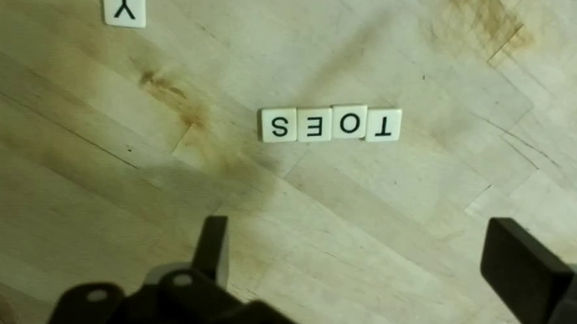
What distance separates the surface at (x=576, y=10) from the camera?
Roughly 24.6 cm.
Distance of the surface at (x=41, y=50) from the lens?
Roughly 22.9 cm.
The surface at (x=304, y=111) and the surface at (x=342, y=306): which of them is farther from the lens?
The surface at (x=342, y=306).
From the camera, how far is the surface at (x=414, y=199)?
Roughly 28.9 cm.
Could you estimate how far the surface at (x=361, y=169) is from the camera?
Roughly 27.6 cm.
